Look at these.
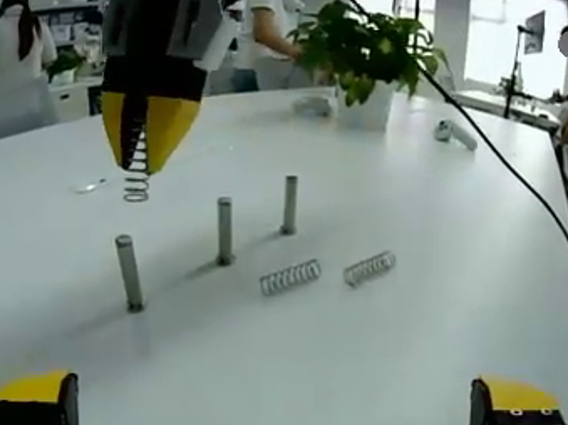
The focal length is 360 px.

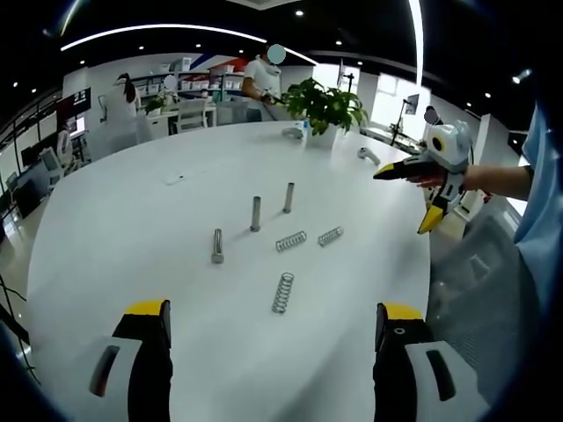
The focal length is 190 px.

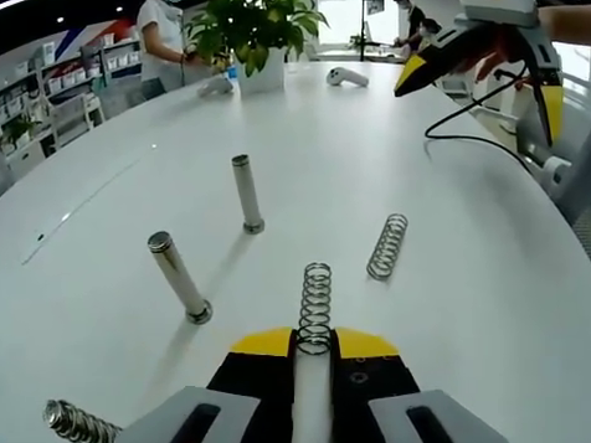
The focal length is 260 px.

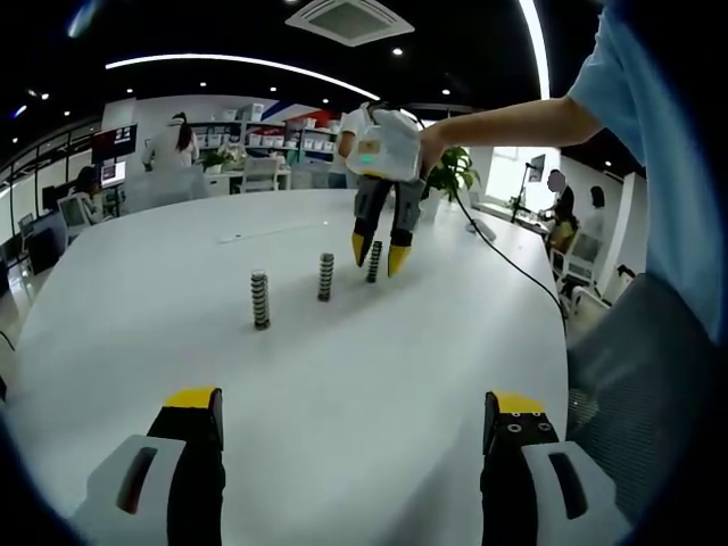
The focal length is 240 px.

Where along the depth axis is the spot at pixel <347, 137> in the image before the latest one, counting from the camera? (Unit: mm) Approx. 338 millimeters
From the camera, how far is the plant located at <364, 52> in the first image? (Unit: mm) Approx. 753 millimeters
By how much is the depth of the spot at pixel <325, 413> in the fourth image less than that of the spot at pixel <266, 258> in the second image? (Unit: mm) 104 millimeters
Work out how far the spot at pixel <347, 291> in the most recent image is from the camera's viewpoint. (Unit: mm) Approx. 306 millimeters
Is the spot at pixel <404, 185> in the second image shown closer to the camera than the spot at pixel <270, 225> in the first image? No
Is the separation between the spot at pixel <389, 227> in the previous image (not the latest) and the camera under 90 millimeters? No
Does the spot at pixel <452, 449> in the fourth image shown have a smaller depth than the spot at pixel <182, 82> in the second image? Yes
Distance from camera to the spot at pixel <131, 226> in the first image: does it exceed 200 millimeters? Yes
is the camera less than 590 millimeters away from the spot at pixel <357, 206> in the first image Yes
